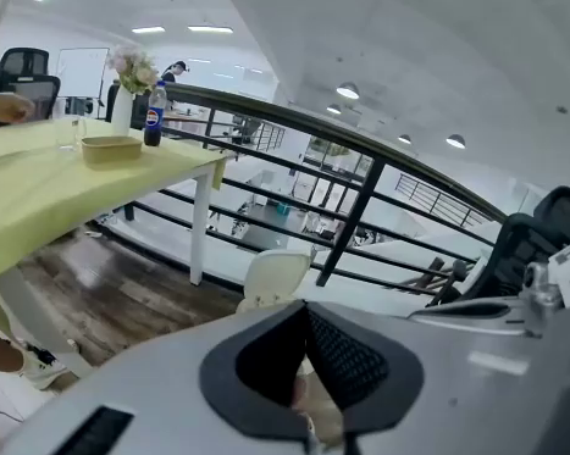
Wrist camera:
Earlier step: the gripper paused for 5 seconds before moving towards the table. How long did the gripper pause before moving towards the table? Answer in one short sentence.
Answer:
It paused for 5 seconds.
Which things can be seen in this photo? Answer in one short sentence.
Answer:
There is a table with a yellow cloth, a vase of flowers, a Pepsi bottle, a clear glass mug, a tan container, chairs, a railing and people.
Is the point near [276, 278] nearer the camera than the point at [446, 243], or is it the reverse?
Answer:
point near [276, 278]
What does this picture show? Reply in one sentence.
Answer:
It shows a bright indoor space with a cloth-covered table beside a railing that overlooks a lower level, seen past part of the robot or gripper.
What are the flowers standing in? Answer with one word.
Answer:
Vase
